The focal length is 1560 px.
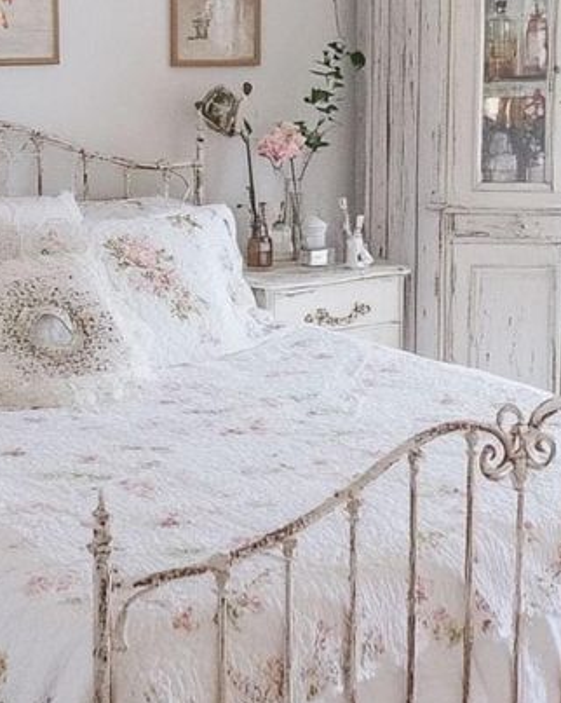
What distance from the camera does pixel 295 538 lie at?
2480 millimetres

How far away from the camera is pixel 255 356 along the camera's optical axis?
4.00m

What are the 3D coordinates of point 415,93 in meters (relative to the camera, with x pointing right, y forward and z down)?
(0.43, 4.90, -0.82)

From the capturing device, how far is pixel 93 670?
227cm

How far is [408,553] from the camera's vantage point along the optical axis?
2.65 meters

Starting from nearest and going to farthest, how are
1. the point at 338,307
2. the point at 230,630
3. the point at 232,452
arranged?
the point at 230,630, the point at 232,452, the point at 338,307

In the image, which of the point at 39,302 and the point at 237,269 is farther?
the point at 237,269

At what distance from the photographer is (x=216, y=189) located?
4.91m

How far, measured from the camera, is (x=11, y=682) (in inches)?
95.2

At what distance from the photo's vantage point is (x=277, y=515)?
2.75 meters

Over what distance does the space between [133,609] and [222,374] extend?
1.48 metres

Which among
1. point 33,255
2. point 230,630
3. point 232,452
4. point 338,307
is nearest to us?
point 230,630

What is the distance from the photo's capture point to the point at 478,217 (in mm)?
4856

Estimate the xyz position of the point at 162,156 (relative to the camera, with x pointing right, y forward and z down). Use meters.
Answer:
(-0.36, 4.76, -0.60)

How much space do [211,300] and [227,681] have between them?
1.77m

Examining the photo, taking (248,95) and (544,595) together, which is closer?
(544,595)

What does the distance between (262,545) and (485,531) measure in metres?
0.51

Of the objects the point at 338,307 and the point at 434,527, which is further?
the point at 338,307

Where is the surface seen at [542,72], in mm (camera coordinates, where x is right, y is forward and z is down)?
(814, 4783, -864)

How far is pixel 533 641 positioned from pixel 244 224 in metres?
2.42

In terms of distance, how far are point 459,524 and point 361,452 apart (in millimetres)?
406

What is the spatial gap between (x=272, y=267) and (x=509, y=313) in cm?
76

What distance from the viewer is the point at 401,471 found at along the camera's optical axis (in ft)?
9.67
